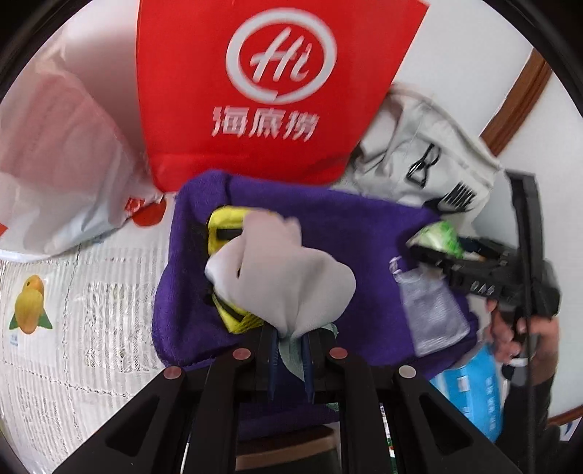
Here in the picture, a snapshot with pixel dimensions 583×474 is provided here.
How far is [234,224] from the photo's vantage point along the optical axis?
18.2 centimetres

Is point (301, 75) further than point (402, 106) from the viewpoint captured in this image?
No

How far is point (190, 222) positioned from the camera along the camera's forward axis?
171mm

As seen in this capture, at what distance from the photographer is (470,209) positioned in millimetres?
299

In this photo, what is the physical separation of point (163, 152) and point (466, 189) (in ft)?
1.356

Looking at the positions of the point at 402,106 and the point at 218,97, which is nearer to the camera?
the point at 218,97

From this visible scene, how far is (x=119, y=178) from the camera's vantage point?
16.2 cm

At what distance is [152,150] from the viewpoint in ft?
0.552

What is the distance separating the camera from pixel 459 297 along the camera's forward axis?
0.232 m

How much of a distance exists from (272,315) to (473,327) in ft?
0.914

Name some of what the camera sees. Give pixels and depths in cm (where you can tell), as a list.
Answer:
- worktop (73,310)
- white plastic bag (54,164)
- red paper bag (254,91): 14.4 cm
- blue packet (470,393)
- glove (280,276)

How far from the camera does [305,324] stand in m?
0.096

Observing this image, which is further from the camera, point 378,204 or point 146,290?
point 378,204

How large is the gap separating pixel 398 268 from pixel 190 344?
235mm

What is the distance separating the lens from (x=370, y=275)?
0.771 ft

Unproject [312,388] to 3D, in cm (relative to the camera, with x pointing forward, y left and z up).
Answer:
(6.6, -0.8, -4.6)

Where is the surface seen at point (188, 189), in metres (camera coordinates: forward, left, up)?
(0.179, 0.088, 0.056)

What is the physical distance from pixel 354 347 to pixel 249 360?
0.478 feet
